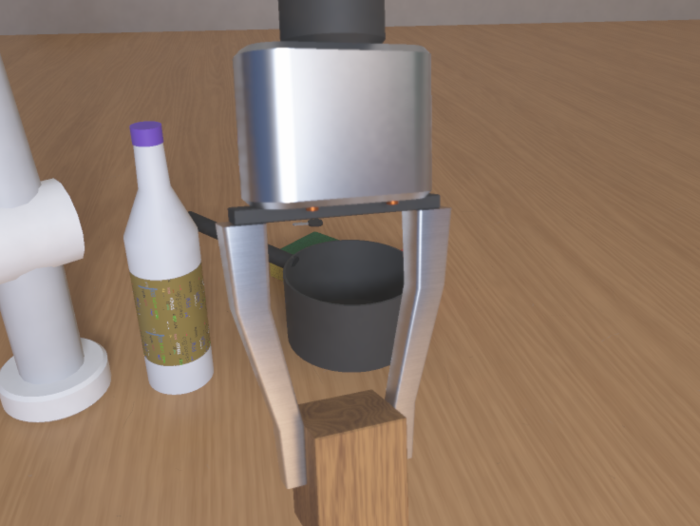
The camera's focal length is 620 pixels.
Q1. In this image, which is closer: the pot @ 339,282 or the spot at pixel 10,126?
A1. spot at pixel 10,126

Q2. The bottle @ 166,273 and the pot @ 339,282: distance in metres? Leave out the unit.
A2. 0.295

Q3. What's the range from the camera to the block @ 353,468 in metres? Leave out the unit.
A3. 0.260

